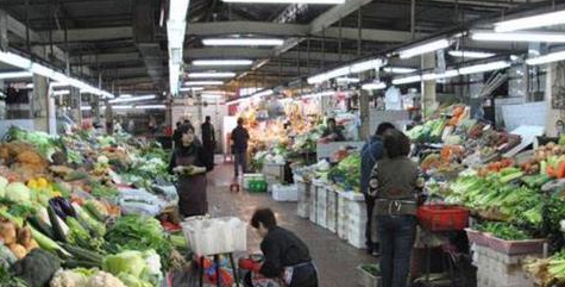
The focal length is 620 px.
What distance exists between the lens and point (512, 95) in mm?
19864

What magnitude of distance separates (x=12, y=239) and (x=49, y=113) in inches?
506

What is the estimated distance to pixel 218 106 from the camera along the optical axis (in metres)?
32.8

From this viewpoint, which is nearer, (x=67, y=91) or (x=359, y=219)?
(x=359, y=219)

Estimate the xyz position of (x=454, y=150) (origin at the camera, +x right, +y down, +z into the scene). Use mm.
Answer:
(2856, 117, 10067)

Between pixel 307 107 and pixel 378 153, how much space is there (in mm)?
16003

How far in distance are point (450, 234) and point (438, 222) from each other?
23.7 inches

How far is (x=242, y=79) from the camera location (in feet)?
105

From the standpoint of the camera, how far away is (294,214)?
12909mm

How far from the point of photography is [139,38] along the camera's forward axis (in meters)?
11.2

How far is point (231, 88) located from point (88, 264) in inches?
1345

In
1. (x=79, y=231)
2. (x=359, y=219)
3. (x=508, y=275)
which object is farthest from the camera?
(x=359, y=219)

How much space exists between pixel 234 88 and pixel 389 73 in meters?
18.8

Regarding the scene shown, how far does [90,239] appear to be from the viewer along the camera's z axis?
424cm

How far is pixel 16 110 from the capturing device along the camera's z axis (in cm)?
1459

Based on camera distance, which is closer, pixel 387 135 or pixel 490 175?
pixel 387 135

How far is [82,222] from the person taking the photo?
4662 mm

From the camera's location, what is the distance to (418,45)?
808cm

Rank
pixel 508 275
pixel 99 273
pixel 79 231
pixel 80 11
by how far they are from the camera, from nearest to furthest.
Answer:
pixel 99 273 → pixel 79 231 → pixel 508 275 → pixel 80 11

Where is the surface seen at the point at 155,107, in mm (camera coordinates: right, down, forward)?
(-8049, -2260, 39738)

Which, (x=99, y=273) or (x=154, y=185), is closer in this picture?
(x=99, y=273)

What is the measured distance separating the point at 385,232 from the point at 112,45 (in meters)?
12.5

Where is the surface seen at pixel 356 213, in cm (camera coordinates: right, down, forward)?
(112, 106, 929)
